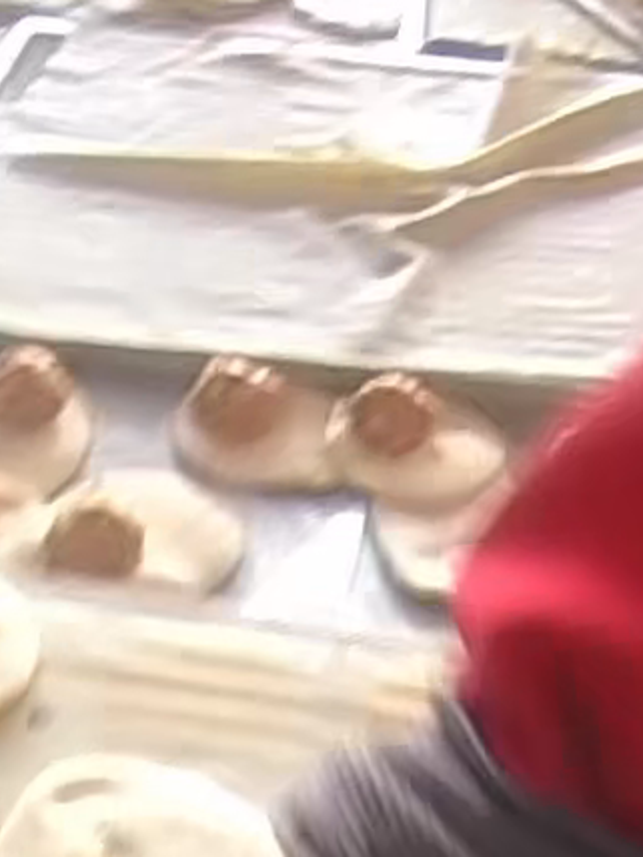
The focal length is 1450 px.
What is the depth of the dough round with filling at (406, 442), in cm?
74.3
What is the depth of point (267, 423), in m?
0.733
